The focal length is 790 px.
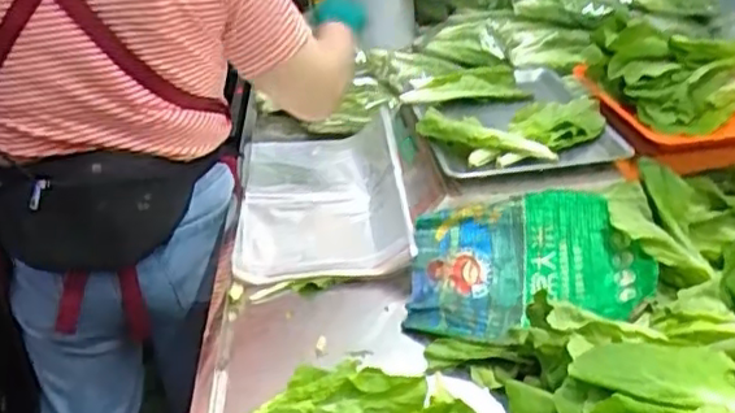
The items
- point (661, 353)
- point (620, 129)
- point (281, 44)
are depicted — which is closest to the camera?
point (661, 353)

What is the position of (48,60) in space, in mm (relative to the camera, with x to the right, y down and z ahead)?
(-369, -169, 910)

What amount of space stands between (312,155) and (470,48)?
376 mm

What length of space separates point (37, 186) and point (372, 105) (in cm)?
52.0

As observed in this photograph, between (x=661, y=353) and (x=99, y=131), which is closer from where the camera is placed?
(x=661, y=353)

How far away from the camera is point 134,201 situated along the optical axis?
977 mm

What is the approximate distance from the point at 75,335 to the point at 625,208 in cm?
75.2

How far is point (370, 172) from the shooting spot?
3.802 feet

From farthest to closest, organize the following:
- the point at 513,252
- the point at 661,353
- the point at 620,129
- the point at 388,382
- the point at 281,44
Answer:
the point at 281,44
the point at 620,129
the point at 513,252
the point at 388,382
the point at 661,353

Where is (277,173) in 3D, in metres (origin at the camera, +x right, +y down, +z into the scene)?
(-0.137, -0.050, 1.193)

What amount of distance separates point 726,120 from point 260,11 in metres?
0.619

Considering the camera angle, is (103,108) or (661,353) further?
(103,108)

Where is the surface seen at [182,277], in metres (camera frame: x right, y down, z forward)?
(-0.254, 0.097, 1.080)

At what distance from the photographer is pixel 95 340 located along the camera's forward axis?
1.120 meters

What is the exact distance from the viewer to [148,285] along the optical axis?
3.445 feet

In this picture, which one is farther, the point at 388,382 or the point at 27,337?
the point at 27,337

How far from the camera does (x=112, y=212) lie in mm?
980

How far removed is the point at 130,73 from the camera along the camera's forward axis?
919mm

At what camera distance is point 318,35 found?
105.9 cm

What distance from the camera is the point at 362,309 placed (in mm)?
940

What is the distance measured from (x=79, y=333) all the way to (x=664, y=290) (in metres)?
0.766

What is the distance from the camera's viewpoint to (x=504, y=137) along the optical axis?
38.45 inches

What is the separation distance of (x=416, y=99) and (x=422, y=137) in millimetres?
73
